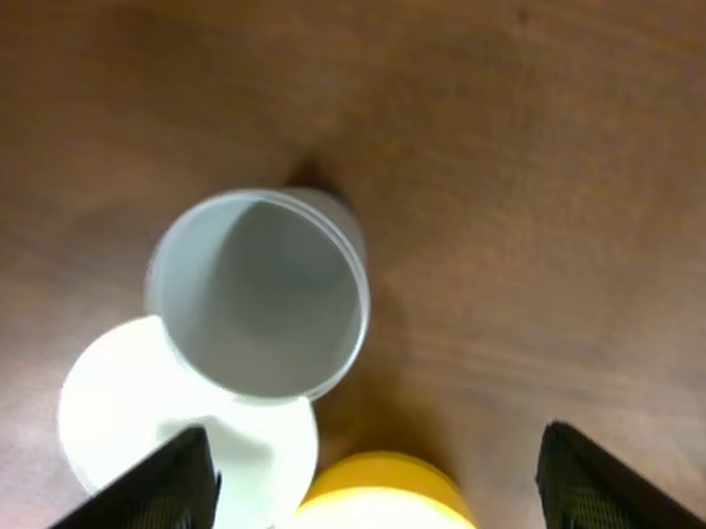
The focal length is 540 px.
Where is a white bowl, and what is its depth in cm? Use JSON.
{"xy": [125, 420], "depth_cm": 28.6}
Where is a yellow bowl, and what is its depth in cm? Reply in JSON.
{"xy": [350, 524], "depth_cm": 25.2}
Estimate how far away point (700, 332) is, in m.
0.266
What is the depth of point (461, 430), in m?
0.290
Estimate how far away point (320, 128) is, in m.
0.254
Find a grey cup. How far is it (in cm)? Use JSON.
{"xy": [261, 297], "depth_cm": 26.6}
